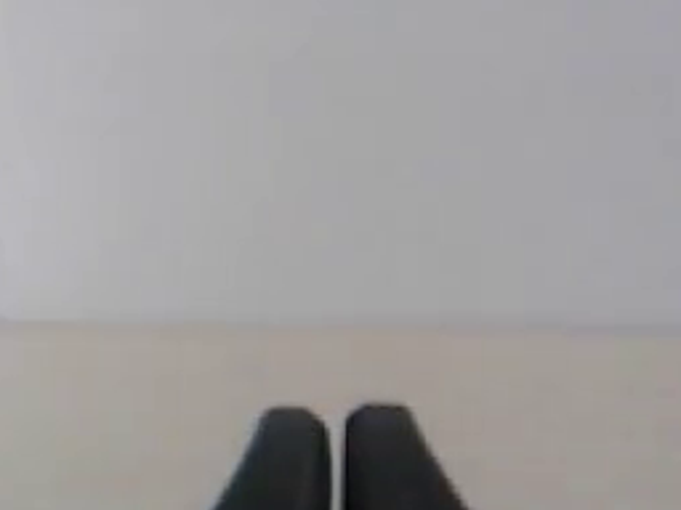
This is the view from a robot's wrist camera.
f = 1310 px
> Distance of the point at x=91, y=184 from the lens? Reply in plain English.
It's about 26.6 inches away.
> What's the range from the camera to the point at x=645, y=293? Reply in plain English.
Around 27.1 inches.
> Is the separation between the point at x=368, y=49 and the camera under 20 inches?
no
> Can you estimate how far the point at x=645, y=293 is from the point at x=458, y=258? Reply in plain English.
My estimate is 3.9 inches.
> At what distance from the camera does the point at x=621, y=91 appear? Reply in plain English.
Depth: 25.6 inches.
